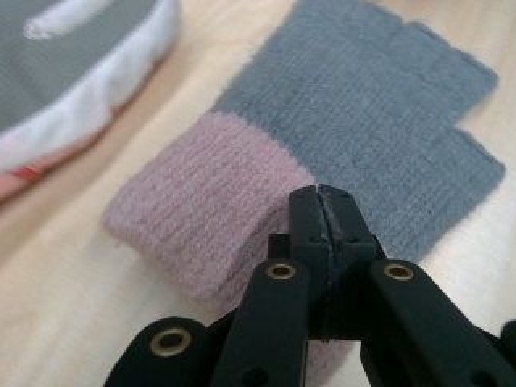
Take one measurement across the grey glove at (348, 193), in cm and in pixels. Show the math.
Real span: about 10.1 cm
Opposite edges: (232, 84), (418, 260)
Span in pixels = sqrt((418 - 232)^2 + (260 - 84)^2) = 256 px
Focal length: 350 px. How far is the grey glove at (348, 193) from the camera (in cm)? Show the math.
Depth = focal length * real span / span in pixels = 350 * 10.1 / 256 = 13.8 cm
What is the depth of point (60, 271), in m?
0.115
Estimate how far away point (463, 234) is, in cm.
13.1
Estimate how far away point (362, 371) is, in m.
0.092
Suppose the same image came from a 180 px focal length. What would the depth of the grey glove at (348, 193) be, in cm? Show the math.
Depth = focal length * real span / span in pixels = 180 * 10.1 / 256 = 7.1 cm
